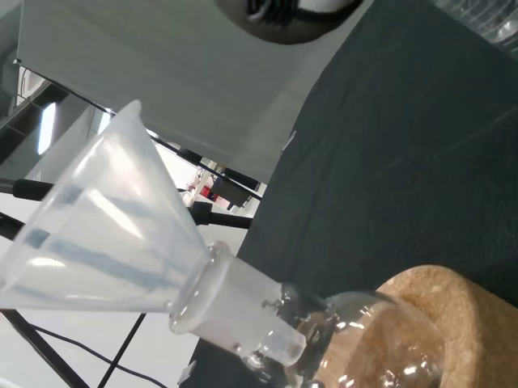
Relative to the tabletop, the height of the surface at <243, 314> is 8 cm.
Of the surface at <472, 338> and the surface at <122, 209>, the surface at <122, 209> is higher.
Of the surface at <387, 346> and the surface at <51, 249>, the surface at <387, 346> is lower.
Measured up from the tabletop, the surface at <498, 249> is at 0 cm.
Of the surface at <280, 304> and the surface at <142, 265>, the surface at <280, 304> is lower.
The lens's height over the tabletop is 11 cm.
